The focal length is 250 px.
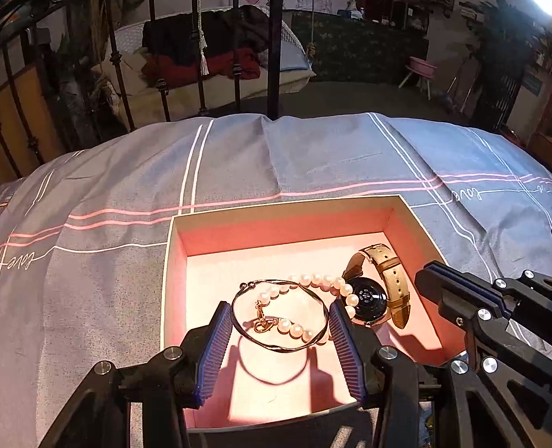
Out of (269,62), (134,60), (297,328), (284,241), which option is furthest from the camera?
(134,60)

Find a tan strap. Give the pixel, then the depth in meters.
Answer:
(397, 290), 0.138 meters

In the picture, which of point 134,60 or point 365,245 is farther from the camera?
point 134,60

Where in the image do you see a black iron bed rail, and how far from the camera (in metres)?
[274,41], 0.611 metres

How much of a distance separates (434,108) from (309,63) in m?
1.653

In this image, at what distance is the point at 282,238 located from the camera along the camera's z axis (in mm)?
217

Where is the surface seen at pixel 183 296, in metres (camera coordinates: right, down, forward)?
(-0.071, 0.054, 0.176)

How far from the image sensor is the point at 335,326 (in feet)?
0.340

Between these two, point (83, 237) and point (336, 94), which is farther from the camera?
point (336, 94)

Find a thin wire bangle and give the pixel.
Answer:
(283,349)

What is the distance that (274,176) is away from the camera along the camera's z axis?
282 mm

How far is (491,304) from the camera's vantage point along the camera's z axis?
0.081m

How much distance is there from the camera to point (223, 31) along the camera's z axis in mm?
1063

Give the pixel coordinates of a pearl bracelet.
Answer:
[315,281]

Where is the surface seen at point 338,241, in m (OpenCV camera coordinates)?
(0.058, 0.016, 0.227)

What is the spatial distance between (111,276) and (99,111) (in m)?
1.134

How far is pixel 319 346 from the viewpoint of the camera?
0.159 meters

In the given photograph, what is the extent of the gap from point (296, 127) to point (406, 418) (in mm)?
382

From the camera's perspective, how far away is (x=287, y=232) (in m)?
0.213

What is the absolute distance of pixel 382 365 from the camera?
0.068 metres

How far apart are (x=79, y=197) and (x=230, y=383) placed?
0.939 feet

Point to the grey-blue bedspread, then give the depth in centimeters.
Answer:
(323, 159), 31.4 centimeters
